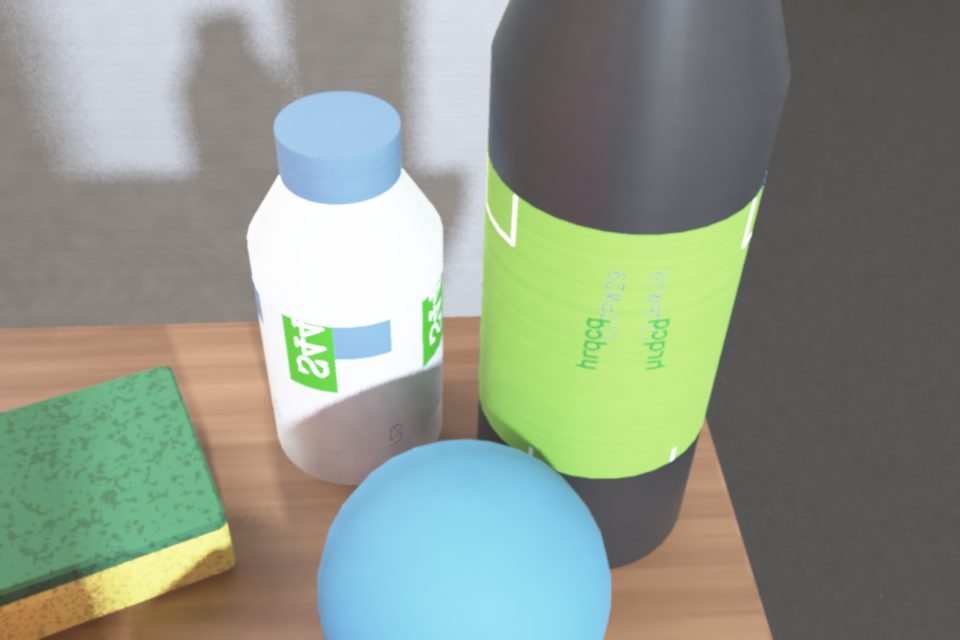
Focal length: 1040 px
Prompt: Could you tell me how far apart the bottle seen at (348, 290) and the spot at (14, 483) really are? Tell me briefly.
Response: Looks like 10.2 cm.

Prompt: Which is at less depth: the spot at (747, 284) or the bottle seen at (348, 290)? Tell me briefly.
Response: The bottle seen at (348, 290) is in front.

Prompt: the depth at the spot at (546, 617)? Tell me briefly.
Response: That's 21.0 cm.

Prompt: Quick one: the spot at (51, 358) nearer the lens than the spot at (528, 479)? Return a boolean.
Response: False

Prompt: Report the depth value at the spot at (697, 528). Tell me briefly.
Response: Approximately 29.3 cm.

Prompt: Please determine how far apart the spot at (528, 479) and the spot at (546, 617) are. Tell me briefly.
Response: About 2.9 cm, straight-line.

